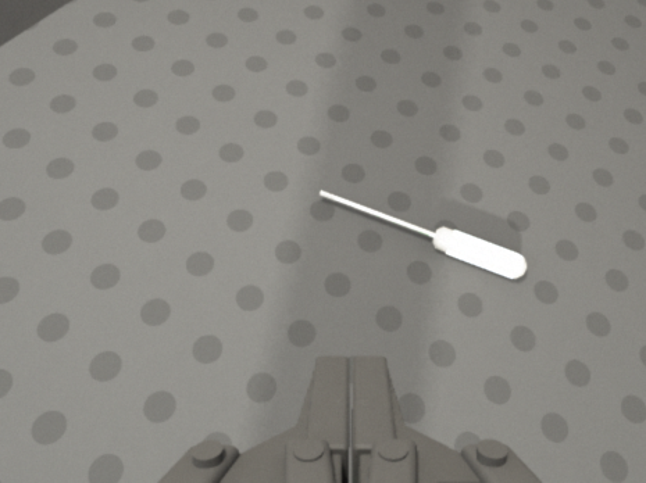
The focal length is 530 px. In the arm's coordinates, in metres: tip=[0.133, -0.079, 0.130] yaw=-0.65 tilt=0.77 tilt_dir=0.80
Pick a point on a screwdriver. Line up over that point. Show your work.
Screwdriver: pixel (459, 244)
Going straight down, the gripper lands at: (310, 462)
Gap right in the image ≈ 0.084 m
Gap up in the image ≈ 0.121 m
Image right, in the arm's axes = (cos(yaw), sin(yaw)) = (cos(-0.65), sin(-0.65)) = (0.796, -0.605)
Image up, in the arm's axes = (-sin(yaw), cos(yaw)) = (0.605, 0.796)
Move = gap right · image right + gap up · image up = 0.084 · (0.796, -0.605) + 0.121 · (0.605, 0.796) = (0.140, 0.045) m
Goal = tip + move = (0.133, -0.079) + (0.140, 0.045) = (0.273, -0.034) m
Distance to move = √(0.140² + 0.045²) = 0.147 m
Lined up before moving (within 0.02 m)? 0.147 ≥ 0.02, so no
